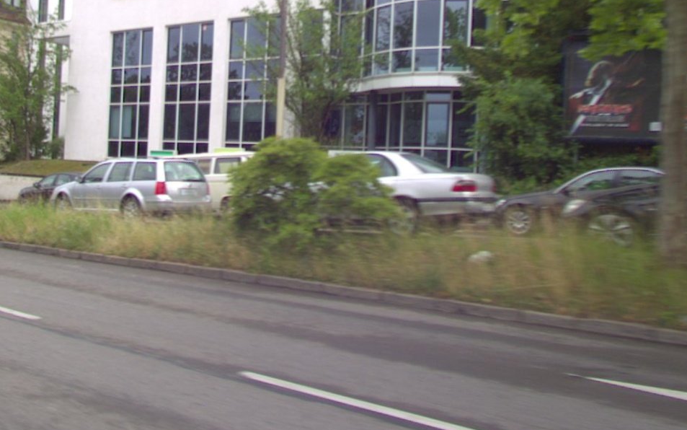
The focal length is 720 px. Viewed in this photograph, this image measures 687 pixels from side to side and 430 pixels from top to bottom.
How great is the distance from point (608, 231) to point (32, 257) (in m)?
10.3

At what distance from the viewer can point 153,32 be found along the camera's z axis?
31.6 meters

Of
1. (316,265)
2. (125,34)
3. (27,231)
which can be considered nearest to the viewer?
(316,265)

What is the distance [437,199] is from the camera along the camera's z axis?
1148 centimetres

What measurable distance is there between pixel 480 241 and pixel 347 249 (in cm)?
197

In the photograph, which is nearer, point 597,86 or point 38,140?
point 597,86

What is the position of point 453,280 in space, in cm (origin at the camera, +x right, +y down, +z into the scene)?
(126, 74, 890)

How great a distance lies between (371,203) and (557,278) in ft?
8.41

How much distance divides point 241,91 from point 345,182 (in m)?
20.3

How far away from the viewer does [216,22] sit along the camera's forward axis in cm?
2989

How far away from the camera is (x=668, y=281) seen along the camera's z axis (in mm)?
7919

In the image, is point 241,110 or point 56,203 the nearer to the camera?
point 56,203

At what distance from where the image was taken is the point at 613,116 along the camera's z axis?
63.8 ft

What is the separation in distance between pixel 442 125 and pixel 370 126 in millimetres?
2835

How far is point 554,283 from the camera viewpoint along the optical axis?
837 cm

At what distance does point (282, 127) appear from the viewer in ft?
93.1

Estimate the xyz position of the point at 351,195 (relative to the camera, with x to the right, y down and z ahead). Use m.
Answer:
(0.09, -0.27, 10.66)

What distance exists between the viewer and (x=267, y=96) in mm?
23912

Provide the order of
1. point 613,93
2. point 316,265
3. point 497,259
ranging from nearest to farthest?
point 497,259 < point 316,265 < point 613,93

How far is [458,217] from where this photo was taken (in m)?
9.84

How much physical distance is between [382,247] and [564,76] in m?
11.3

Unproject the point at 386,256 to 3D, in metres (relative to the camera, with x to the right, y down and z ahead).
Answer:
(0.54, 0.53, 9.88)

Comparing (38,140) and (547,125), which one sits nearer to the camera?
(547,125)
